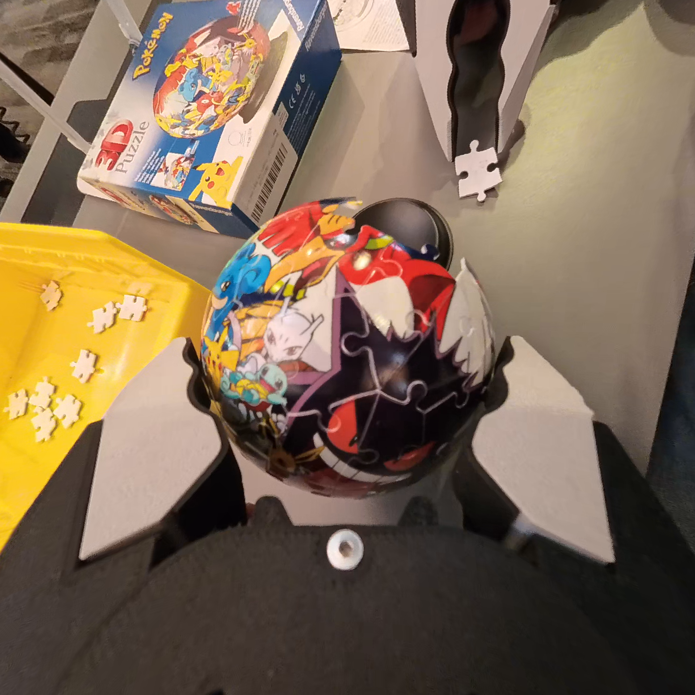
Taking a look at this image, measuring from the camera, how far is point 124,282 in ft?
0.81

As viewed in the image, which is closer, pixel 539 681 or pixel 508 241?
pixel 539 681

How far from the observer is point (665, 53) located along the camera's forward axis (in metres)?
0.19

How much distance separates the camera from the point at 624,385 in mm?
161

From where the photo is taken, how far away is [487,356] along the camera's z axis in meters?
0.10

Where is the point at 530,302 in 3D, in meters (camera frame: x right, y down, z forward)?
(0.115, -0.029, 0.184)

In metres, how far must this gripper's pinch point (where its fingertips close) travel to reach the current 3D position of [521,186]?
0.17

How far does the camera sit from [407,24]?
0.18 meters

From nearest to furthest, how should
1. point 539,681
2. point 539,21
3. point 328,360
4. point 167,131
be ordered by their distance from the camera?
point 539,681, point 328,360, point 539,21, point 167,131

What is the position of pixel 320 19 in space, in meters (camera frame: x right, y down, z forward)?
(-0.022, -0.264, 0.234)

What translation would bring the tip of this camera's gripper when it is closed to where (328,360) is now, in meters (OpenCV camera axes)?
(-0.006, 0.014, -0.060)

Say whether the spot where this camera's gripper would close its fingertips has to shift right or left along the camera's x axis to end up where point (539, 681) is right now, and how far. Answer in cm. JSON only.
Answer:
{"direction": "right", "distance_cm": 2.4}

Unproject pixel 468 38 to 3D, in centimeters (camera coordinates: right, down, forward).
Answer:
(8.8, -22.4, 21.1)

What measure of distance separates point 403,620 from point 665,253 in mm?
233

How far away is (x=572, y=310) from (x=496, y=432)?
0.484 ft

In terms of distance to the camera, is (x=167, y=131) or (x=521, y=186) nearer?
(x=521, y=186)

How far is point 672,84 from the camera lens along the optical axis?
0.596 feet

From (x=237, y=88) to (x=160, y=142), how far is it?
8.1 cm

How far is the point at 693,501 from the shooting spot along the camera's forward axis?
152 millimetres

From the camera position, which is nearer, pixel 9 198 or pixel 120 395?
pixel 120 395

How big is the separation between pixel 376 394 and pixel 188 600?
0.06 meters

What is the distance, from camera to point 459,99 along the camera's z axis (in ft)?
0.74

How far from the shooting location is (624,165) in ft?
0.60

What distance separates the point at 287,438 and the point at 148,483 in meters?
0.04

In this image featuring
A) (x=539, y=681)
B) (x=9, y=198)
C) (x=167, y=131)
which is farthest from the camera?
(x=9, y=198)

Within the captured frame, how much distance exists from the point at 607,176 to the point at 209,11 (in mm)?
357

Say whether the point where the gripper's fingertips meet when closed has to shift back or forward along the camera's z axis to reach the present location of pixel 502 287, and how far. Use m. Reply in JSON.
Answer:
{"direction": "forward", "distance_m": 0.048}
